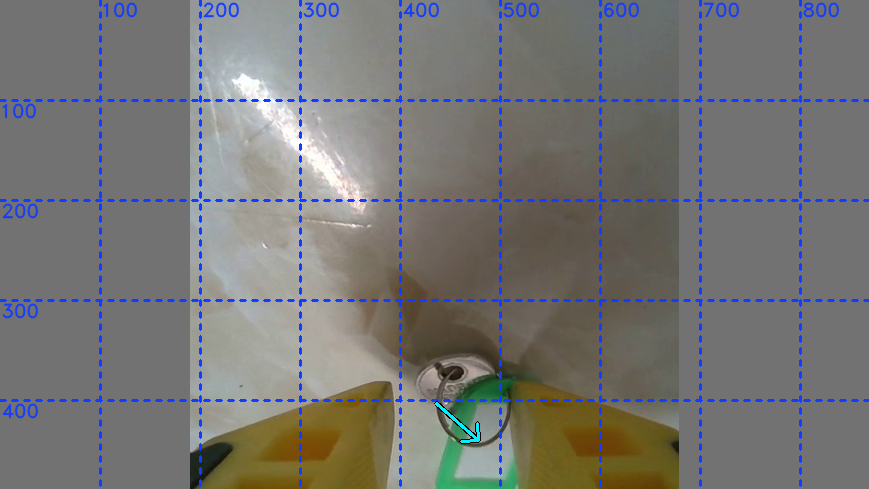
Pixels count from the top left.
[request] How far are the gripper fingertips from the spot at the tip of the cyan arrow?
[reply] around 0.8 inches
